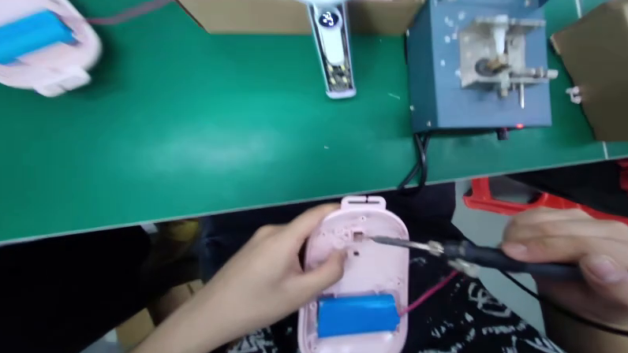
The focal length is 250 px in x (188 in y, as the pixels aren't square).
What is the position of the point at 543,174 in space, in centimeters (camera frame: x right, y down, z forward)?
(59.7, -0.1, 55.3)

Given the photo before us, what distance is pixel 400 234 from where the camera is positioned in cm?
23.5

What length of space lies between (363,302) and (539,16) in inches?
14.92

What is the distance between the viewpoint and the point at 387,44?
0.24 metres

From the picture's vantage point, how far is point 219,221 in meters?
0.44

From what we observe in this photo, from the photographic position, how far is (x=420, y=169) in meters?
0.26

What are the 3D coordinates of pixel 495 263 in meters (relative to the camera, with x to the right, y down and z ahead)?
(0.124, 0.079, 0.162)

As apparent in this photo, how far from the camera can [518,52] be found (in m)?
0.17

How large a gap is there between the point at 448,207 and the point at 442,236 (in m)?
0.08

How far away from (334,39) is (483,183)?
0.99m

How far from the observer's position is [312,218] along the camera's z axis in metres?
0.22

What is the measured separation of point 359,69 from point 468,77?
112 millimetres

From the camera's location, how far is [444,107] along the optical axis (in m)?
0.19

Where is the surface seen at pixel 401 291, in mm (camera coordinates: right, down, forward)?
(84, 141, 244)

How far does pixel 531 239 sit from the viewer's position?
0.499 feet

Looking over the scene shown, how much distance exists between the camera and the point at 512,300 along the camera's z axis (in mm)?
262
